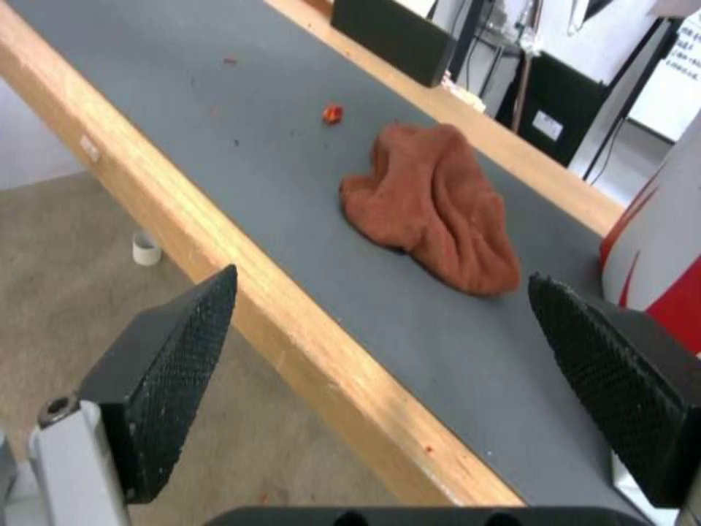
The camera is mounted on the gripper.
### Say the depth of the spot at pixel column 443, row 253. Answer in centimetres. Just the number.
23.9

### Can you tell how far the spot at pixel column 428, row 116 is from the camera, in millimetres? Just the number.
511

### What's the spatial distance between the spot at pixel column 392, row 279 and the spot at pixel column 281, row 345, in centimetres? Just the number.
8.3

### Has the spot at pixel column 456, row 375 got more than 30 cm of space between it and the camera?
No.

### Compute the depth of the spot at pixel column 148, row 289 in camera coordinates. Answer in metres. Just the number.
1.087

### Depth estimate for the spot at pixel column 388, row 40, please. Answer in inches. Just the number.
26.1

